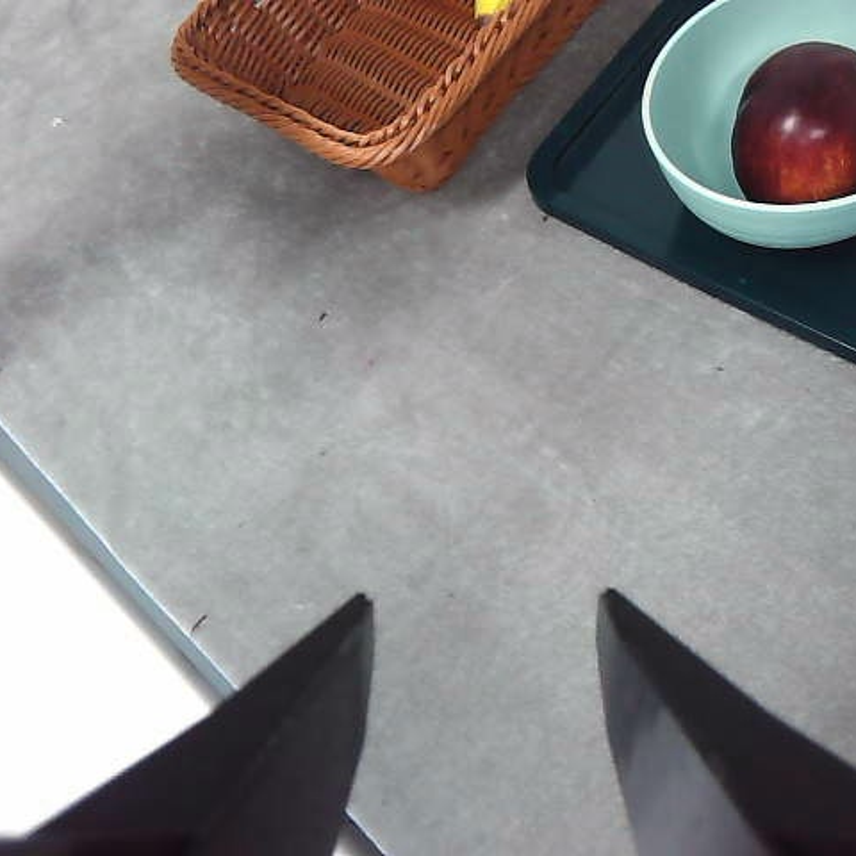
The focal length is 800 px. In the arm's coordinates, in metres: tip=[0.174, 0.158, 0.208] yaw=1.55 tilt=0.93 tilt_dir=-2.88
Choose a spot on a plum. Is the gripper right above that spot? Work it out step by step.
Plum: pixel (812, 122)
Spot straight below the gripper: (665, 764)
Gap right in the image ≈ 0.085 m
Gap up in the image ≈ 0.211 m
Image right, in the arm's axes = (cos(yaw), sin(yaw)) = (cos(1.55), sin(1.55)) = (0.021, 1.000)
Image up, in the arm's axes = (-sin(yaw), cos(yaw)) = (-1.000, 0.021)
Move = gap right · image right + gap up · image up = 0.085 · (0.021, 1.000) + 0.211 · (-1.000, 0.021) = (-0.209, 0.089) m
Target = tip + move = (0.174, 0.158) + (-0.209, 0.089) = (-0.035, 0.247) m
Distance to move = √((-0.209)² + 0.089²) = 0.227 m
Lined up (within 0.02 m)? 0.227 ≥ 0.02, so no
